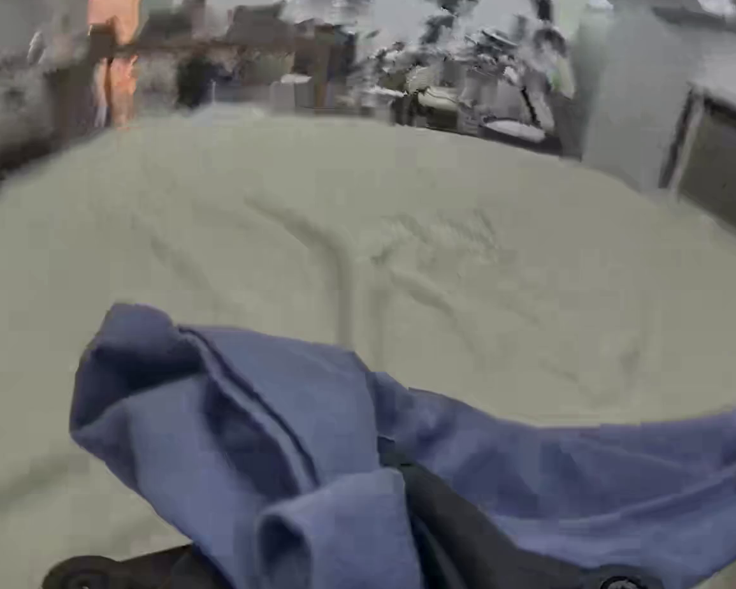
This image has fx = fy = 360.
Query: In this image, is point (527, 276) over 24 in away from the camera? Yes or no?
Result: no
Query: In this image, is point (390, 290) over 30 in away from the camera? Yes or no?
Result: no
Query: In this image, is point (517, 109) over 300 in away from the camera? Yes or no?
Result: no
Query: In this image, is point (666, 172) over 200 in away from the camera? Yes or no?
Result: no
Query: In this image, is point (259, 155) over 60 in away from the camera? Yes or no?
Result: no
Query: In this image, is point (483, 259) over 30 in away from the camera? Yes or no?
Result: no
